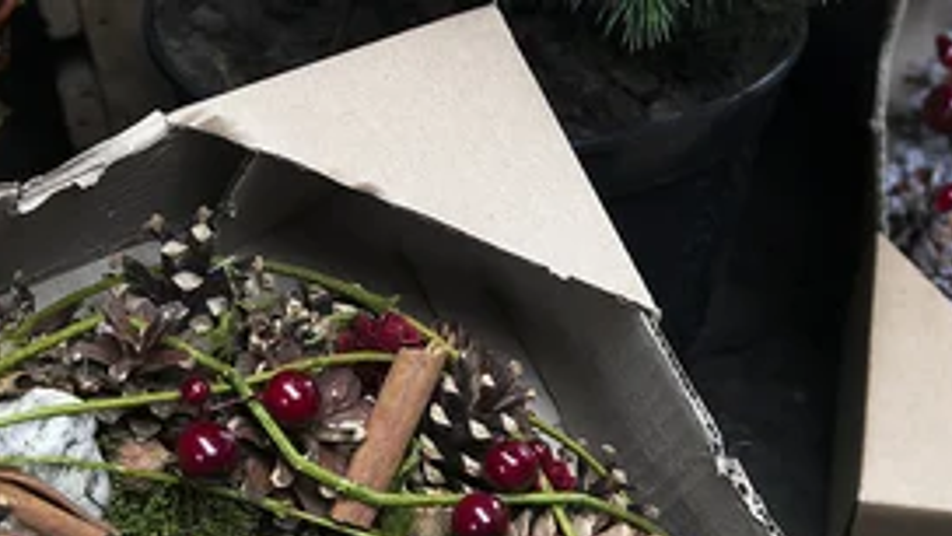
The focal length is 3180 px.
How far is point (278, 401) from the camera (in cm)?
91.1
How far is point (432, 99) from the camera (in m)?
0.930
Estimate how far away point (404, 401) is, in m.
0.924
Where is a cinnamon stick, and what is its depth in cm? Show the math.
Position in the image: (393, 429)
Endpoints: (344, 523), (432, 345)
Apparent size = √((432 − 344)² + (523 − 345)²) = 199 px
Actual size ≈ 5.8 cm
Depth = focal length × actual size / apparent size = 3180 × 5.8 / 199 = 92.7 cm
